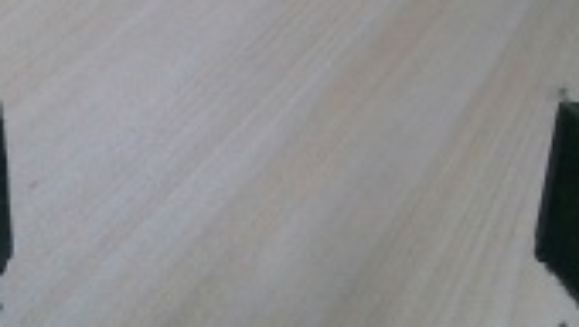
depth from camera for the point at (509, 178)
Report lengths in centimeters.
18.5
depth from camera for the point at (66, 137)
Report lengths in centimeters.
16.2
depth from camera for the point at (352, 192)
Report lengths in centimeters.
17.2
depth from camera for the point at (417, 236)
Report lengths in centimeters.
17.0
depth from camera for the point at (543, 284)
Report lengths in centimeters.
17.1
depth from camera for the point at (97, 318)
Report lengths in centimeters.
14.2
